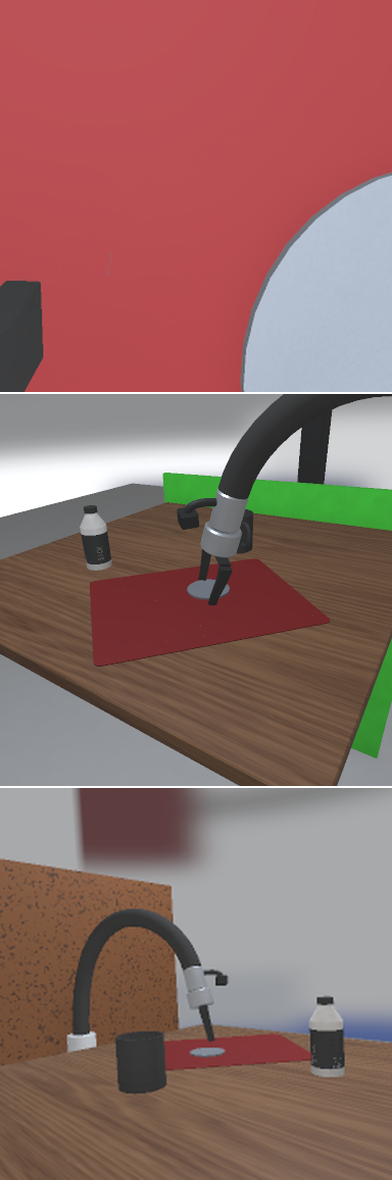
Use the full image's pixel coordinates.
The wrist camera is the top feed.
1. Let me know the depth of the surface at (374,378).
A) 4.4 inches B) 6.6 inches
B) 6.6 inches
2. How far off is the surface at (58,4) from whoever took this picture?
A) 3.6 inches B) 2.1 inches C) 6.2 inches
C) 6.2 inches
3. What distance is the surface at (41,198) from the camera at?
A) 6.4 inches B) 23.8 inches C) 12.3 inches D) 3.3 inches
A) 6.4 inches
